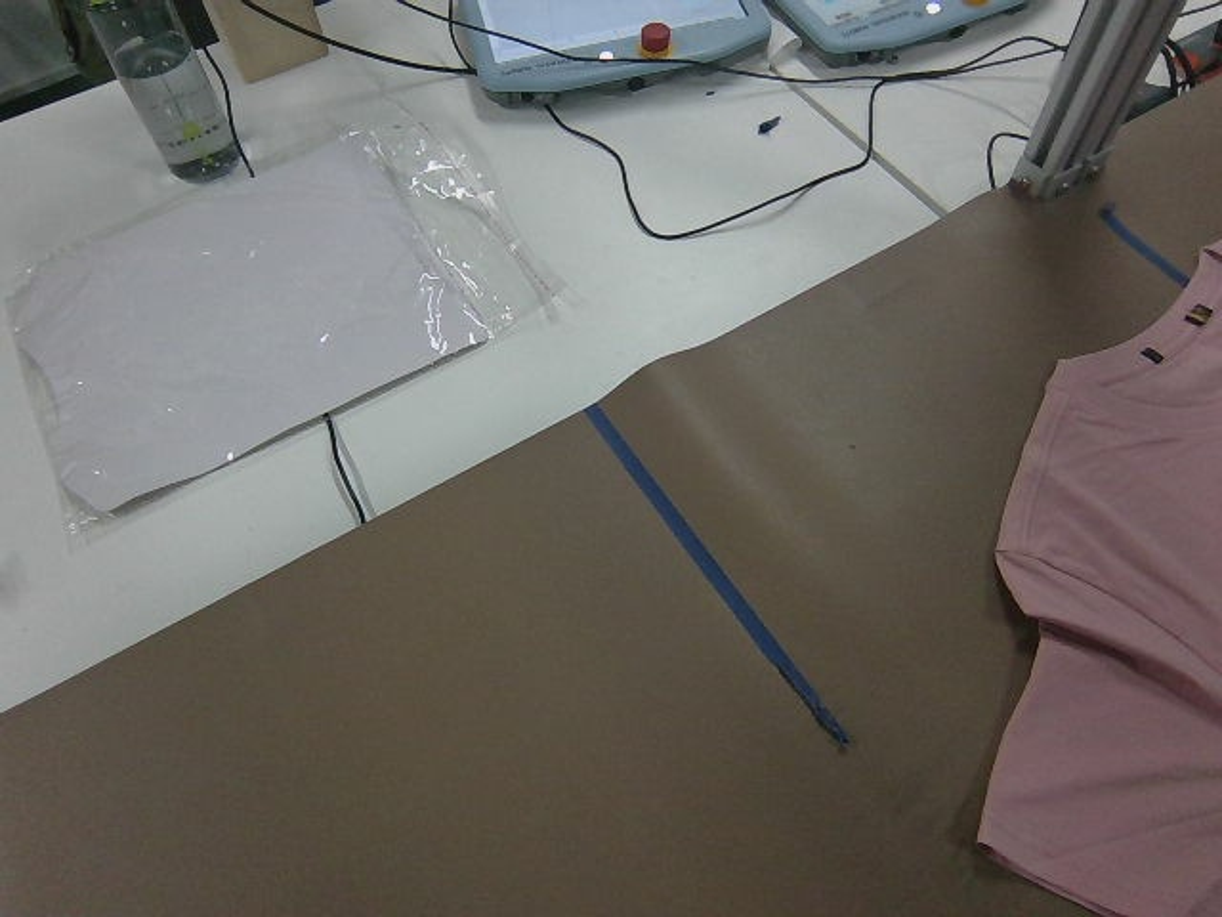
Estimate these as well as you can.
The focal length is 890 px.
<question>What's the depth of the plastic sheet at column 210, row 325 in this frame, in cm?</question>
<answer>74.1 cm</answer>
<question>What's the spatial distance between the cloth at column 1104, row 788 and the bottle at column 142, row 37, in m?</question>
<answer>0.872 m</answer>
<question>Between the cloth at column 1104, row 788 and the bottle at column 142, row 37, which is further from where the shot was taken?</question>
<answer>the bottle</answer>
